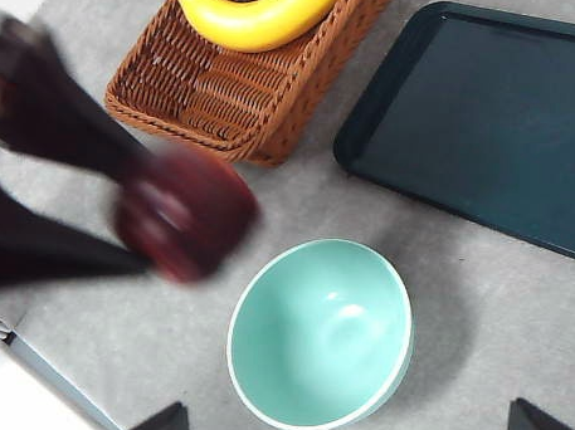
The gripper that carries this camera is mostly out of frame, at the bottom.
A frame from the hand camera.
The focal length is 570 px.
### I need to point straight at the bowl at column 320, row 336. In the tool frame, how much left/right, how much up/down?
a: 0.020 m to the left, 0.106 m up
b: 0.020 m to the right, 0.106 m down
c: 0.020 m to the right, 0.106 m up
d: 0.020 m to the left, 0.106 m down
d

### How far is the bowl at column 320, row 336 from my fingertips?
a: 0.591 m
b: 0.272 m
b

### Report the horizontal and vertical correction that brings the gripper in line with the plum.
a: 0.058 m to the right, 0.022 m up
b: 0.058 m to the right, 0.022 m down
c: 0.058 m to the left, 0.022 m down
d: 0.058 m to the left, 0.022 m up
d

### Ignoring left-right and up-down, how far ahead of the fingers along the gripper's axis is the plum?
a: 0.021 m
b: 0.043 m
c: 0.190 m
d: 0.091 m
d

